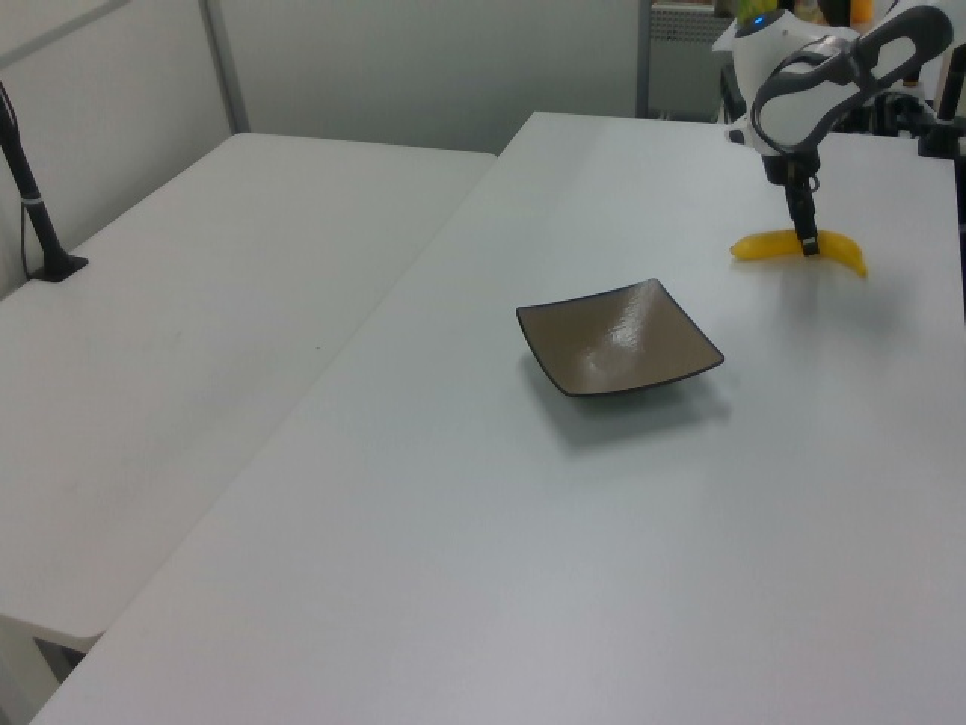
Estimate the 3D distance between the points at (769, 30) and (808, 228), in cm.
29.4
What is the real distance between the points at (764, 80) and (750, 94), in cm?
3.0
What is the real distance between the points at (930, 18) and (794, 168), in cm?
33.8
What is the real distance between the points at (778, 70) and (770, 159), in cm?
14.0
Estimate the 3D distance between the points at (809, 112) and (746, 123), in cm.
20.8
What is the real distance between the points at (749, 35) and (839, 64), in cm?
17.4
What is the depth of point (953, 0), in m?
0.964
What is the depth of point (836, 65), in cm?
105.8
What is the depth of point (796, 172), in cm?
130.1
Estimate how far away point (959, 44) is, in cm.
99.0
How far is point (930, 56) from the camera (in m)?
0.996
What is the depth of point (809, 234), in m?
1.322
